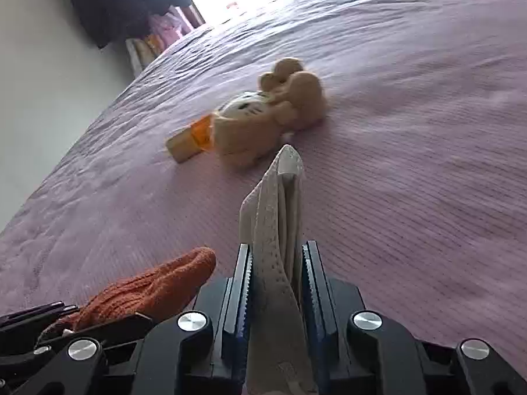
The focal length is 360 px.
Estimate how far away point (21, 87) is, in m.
1.509
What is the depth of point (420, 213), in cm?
21.2
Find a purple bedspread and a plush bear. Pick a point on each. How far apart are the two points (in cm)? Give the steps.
Purple bedspread: pixel (522, 164), depth ≈ 19.6 cm
Plush bear: pixel (250, 124), depth ≈ 32.0 cm
Gap in the image plane ≈ 19.0 cm
Depth gap = 32.0 − 19.6 = 12.4 cm
Distance = √(gap in the image plane² + depth gap²) = √(19.0² + 12.4²) = 22.7 cm
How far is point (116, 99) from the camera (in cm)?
107.1
